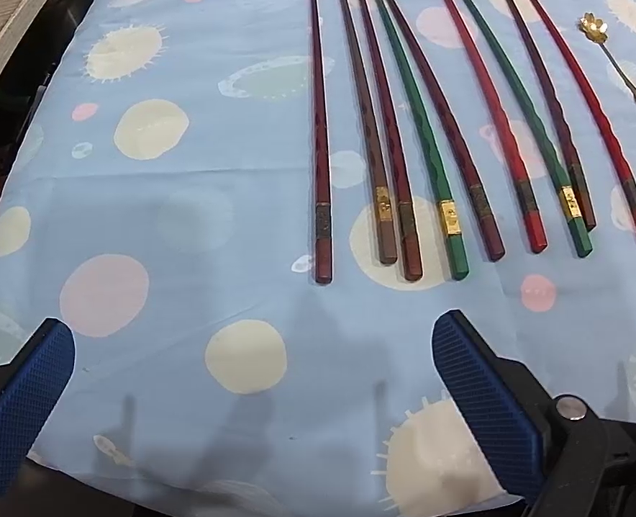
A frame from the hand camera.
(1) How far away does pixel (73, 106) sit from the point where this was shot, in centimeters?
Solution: It's about 25.8cm away.
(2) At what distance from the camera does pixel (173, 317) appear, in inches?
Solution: It's 7.8in away.
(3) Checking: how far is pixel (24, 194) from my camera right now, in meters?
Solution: Looks like 0.230m.
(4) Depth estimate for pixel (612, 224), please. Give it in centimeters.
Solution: The camera is 21.1cm from pixel (612, 224).
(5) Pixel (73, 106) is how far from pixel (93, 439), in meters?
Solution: roughly 0.219m
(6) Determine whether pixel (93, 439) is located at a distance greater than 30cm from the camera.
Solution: No
